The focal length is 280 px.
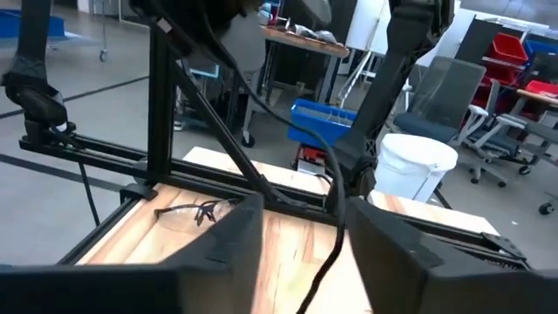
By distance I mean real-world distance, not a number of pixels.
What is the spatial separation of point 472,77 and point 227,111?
2.143 m

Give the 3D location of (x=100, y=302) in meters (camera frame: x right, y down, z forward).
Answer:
(-0.023, 0.018, 0.036)

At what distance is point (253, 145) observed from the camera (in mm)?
2523

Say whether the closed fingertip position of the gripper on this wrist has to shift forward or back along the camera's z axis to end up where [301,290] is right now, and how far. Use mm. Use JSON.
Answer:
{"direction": "forward", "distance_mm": 290}

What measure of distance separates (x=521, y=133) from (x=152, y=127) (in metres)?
4.186

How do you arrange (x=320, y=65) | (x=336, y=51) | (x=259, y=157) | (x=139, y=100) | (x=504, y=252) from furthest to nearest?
(x=320, y=65) → (x=139, y=100) → (x=259, y=157) → (x=336, y=51) → (x=504, y=252)

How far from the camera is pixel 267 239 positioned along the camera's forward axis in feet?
1.562

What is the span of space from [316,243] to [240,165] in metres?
0.194

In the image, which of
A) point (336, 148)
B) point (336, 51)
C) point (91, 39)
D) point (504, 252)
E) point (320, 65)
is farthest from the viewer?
point (91, 39)

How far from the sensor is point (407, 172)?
1566mm

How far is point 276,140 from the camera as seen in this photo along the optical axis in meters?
2.728

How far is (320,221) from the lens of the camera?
1.793 ft

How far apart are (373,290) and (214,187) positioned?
0.488 m

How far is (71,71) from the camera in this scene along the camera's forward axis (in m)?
3.212

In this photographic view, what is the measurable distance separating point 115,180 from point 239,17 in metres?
1.813

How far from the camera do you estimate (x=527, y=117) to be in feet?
10.962

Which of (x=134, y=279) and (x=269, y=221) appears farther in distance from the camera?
(x=269, y=221)

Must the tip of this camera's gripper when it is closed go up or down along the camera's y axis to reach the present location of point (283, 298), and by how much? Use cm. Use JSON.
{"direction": "down", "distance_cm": 17.1}

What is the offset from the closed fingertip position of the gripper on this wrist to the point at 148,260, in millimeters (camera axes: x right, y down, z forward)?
(-193, 122, 280)

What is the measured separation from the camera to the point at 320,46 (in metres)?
2.068

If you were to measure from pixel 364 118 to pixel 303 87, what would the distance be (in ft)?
9.290

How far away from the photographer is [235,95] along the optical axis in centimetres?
235.4

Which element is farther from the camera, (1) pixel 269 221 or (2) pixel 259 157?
(2) pixel 259 157

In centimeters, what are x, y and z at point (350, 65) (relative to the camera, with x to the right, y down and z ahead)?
(112.5, -147.5, 448.9)

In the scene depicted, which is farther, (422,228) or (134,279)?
(422,228)

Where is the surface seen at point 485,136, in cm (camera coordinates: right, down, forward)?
(211.7, -22.7, 289.2)

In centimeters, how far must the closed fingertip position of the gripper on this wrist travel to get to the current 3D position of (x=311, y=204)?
48.0
